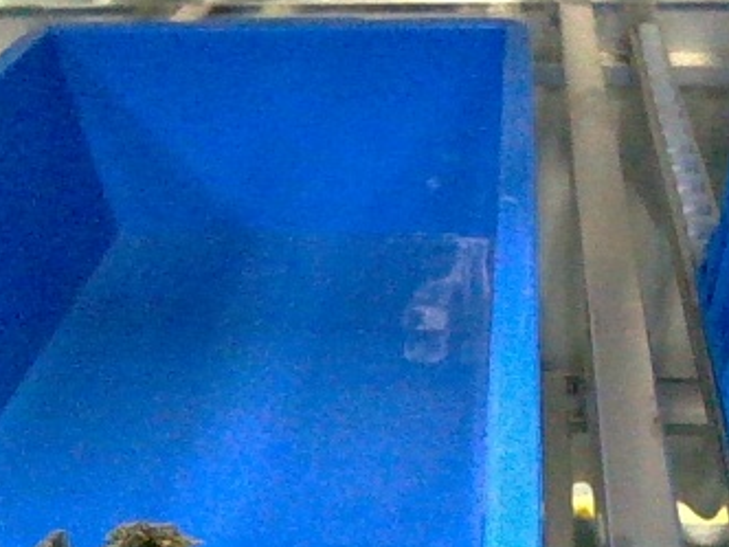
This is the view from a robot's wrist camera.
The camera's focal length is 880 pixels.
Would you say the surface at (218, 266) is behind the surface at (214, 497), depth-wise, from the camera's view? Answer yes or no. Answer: yes
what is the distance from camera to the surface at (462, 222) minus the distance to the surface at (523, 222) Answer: 27.3 centimetres
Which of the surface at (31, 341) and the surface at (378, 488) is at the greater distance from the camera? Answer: the surface at (31, 341)
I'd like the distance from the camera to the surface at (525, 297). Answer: 38.5 centimetres
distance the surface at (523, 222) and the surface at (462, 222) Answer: 27.3 centimetres
